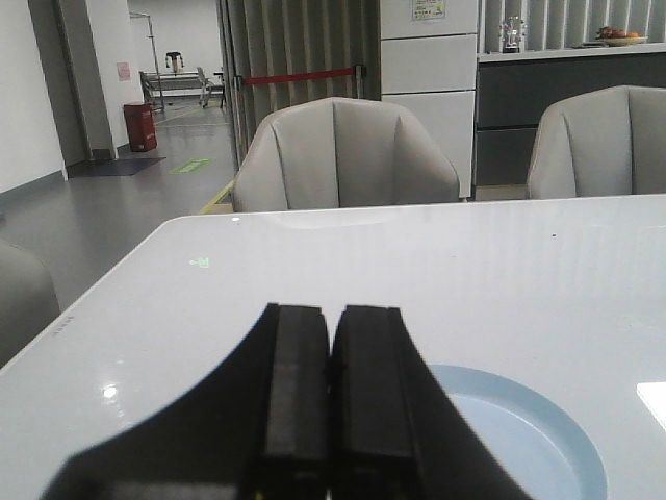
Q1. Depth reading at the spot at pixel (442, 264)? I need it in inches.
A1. Approx. 25.9 inches.

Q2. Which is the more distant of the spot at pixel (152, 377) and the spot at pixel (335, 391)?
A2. The spot at pixel (152, 377).

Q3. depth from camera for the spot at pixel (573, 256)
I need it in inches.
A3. Approx. 25.7 inches.

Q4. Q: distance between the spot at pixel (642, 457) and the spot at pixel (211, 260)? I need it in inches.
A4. Approx. 21.5 inches.

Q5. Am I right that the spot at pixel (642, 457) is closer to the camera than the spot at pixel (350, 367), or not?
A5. No.

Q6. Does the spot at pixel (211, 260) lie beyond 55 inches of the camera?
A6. No.

